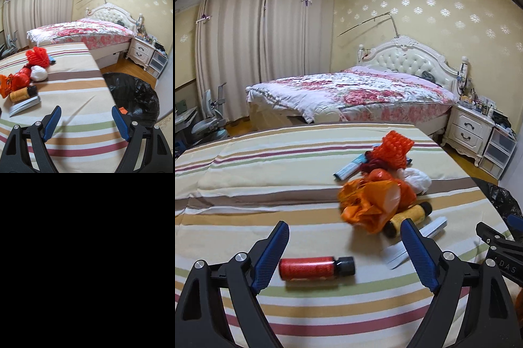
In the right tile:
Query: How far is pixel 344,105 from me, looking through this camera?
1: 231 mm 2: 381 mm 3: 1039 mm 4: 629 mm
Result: 4
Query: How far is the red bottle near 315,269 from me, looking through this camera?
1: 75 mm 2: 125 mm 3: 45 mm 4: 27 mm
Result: 2
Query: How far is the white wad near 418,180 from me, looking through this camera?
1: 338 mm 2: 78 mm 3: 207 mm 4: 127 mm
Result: 3
